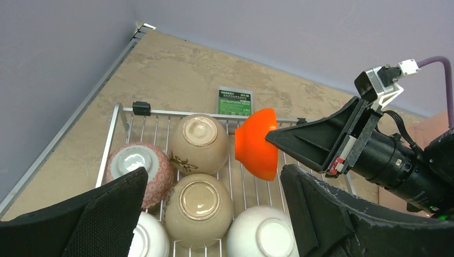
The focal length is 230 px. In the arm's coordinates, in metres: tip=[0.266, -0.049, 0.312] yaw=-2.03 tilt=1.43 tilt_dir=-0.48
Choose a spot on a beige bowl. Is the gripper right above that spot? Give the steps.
Beige bowl: pixel (197, 214)
Where the gripper would land: (195, 231)
Error right in the picture: about 0.001 m
Error up in the picture: about 0.020 m
Picture right, in the arm's axes = (cos(yaw), sin(yaw)) = (cos(-2.03), sin(-2.03)) = (-0.443, -0.896)
Picture up, in the arm's axes = (-sin(yaw), cos(yaw)) = (0.896, -0.443)
Move = error right * picture right + error up * picture up = 0.001 * (-0.443, -0.896) + 0.020 * (0.896, -0.443) = (0.017, -0.010) m
Goal = tip + move = (0.266, -0.049) + (0.017, -0.010) = (0.283, -0.059) m
Distance to move = sqrt(0.017^2 + (-0.010)^2) = 0.01972 m
Lined up (within 0.02 m)? 0.01972 < 0.02, so yes
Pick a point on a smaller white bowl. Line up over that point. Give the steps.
Smaller white bowl: pixel (260, 236)
Where the gripper would land: (195, 231)
Error right in the picture: about 0.089 m
Error up in the picture: about -0.006 m
Picture right, in the arm's axes = (cos(yaw), sin(yaw)) = (cos(-2.03), sin(-2.03)) = (-0.443, -0.896)
Picture up, in the arm's axes = (-sin(yaw), cos(yaw)) = (0.896, -0.443)
Move = error right * picture right + error up * picture up = 0.089 * (-0.443, -0.896) + (-0.006) * (0.896, -0.443) = (-0.045, -0.077) m
Goal = tip + move = (0.266, -0.049) + (-0.045, -0.077) = (0.221, -0.126) m
Distance to move = sqrt((-0.045)^2 + (-0.077)^2) = 0.089 m
Lined up before the move (within 0.02 m)? 0.089 >= 0.02, so no
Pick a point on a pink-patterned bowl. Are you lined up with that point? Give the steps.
Pink-patterned bowl: pixel (137, 155)
Where the gripper would land: (195, 231)
Error right in the picture: about -0.097 m
Error up in the picture: about 0.103 m
Picture right, in the arm's axes = (cos(yaw), sin(yaw)) = (cos(-2.03), sin(-2.03)) = (-0.443, -0.896)
Picture up, in the arm's axes = (-sin(yaw), cos(yaw)) = (0.896, -0.443)
Move = error right * picture right + error up * picture up = -0.097 * (-0.443, -0.896) + 0.103 * (0.896, -0.443) = (0.135, 0.041) m
Goal = tip + move = (0.266, -0.049) + (0.135, 0.041) = (0.401, -0.008) m
Distance to move = sqrt(0.135^2 + 0.041^2) = 0.141 m
Lined up (within 0.02 m)? 0.141 >= 0.02, so no
